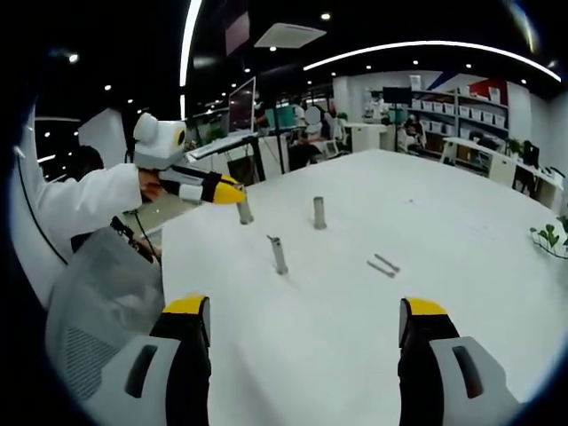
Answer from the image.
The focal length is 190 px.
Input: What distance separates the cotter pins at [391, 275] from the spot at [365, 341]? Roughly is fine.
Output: Around 0.11 meters
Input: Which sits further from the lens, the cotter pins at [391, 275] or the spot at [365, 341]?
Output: The cotter pins at [391, 275]
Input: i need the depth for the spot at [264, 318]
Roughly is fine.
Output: Around 0.22 meters
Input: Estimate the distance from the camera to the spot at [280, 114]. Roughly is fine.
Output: Around 1.75 meters
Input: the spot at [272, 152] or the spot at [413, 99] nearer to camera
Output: The spot at [272, 152]
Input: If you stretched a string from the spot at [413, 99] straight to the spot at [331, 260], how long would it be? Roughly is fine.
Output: Around 5.75 meters
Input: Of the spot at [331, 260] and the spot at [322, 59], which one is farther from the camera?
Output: The spot at [322, 59]
